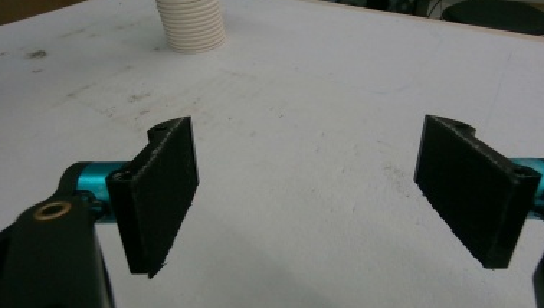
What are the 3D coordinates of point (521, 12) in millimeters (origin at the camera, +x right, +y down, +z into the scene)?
(793, -450, 957)

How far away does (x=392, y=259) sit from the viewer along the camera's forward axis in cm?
16.6

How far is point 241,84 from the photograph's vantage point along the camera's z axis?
12.39 inches

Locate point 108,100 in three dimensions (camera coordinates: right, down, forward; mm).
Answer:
(-160, -53, 311)

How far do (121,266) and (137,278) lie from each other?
1.3 centimetres

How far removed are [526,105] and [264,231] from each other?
24.7 cm

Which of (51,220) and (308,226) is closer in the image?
(51,220)

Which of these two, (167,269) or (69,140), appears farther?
(69,140)

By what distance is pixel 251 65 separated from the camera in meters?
0.345

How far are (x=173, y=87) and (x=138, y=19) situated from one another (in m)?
0.239

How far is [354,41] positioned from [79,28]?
405mm

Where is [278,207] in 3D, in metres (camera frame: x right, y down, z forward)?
(0.004, 0.034, 0.198)

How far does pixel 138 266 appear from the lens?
0.076 meters

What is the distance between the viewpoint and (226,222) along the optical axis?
0.192 metres

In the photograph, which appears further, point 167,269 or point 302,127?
point 302,127

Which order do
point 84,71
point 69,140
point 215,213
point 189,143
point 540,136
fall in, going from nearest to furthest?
point 189,143 < point 215,213 < point 540,136 < point 69,140 < point 84,71

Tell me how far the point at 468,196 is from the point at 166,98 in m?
0.278

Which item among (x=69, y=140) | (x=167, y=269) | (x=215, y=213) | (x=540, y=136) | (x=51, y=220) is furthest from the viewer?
(x=69, y=140)

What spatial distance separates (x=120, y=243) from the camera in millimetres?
187

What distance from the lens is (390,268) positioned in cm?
16.3

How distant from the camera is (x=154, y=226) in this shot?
7.9 cm

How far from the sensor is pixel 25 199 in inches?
8.66

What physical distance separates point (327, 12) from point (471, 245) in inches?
17.35
